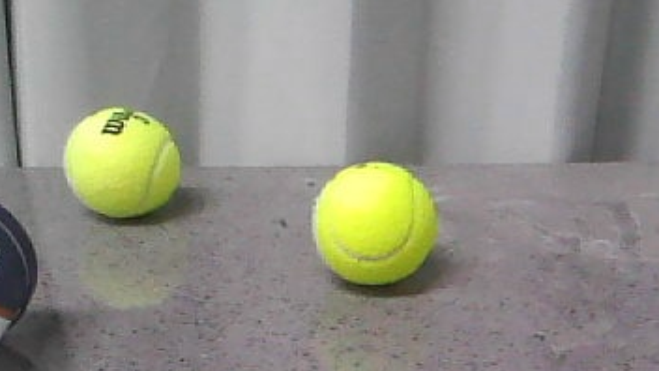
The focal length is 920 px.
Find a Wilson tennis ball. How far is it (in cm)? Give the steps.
Position in the image: (122, 156)
Edge pixels: (96, 112), (146, 212)
Span in the image = √((146 - 96)² + (212 - 112)²) = 112 px
Real span ≈ 6.7 cm
Distance = focal length · real span / span in the image = 920 · 6.7 / 112 = 55.0 cm
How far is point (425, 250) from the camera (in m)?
0.498
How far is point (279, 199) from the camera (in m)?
0.627
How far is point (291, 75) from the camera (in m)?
0.678
